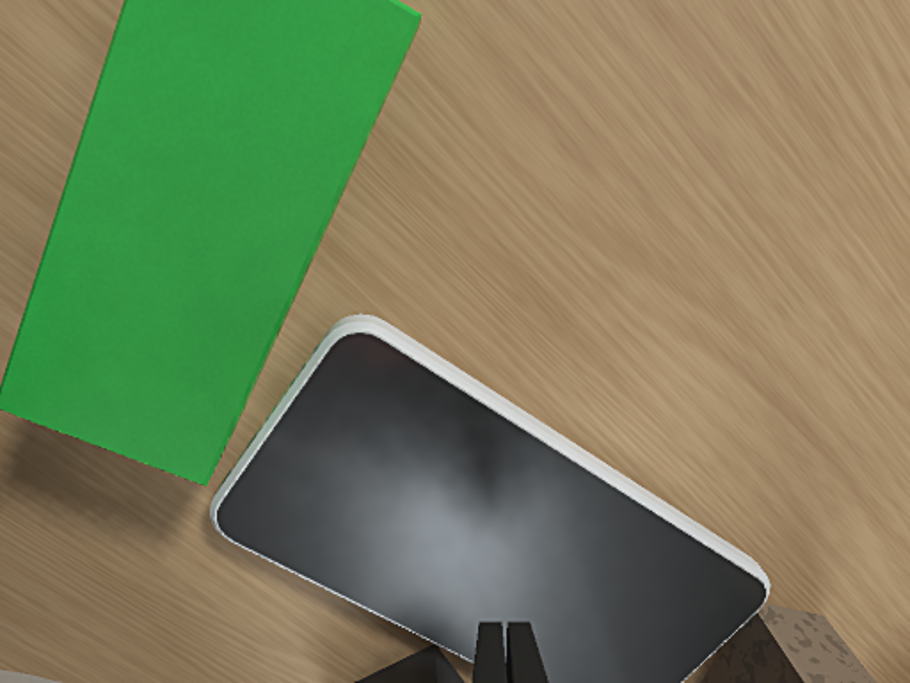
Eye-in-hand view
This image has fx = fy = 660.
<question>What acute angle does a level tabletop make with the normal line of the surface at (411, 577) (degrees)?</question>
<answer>90°</answer>
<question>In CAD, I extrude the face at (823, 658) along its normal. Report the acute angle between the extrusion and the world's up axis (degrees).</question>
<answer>90°</answer>
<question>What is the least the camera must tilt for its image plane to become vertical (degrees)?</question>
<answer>68°</answer>
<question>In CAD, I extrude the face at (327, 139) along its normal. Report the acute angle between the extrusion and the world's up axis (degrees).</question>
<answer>0°</answer>
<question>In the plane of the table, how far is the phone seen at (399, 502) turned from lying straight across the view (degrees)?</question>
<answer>36°</answer>
